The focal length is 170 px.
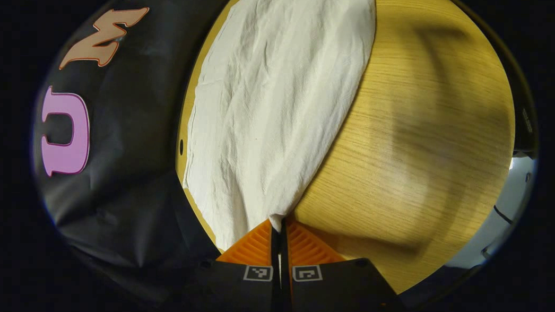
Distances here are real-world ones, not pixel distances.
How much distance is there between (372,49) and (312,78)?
1.90 inches

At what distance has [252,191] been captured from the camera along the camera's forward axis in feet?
0.506

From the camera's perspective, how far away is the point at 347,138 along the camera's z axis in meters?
0.094

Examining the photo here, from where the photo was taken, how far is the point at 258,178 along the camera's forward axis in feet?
0.480

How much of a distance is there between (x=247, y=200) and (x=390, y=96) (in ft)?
0.505

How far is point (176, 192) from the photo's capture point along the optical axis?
1.837ft

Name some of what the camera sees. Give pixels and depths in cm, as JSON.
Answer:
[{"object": "trousers", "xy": [278, 92], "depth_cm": 12.5}, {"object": "tabletop", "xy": [421, 140], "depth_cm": 6.1}]

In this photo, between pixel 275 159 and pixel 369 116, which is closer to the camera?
pixel 369 116

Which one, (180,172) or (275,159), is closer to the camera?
(275,159)

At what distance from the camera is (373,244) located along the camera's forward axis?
82 millimetres

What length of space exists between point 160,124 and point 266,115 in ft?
1.672

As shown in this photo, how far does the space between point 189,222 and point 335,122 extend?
2.252ft

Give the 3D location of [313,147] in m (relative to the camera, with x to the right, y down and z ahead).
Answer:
(0.023, -0.006, 0.107)

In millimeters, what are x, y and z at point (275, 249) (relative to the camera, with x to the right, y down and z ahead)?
(-2, 66, 91)

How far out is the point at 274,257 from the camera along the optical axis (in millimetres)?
81

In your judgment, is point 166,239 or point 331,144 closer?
point 331,144

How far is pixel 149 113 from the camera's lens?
0.415m

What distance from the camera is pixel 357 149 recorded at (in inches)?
3.55
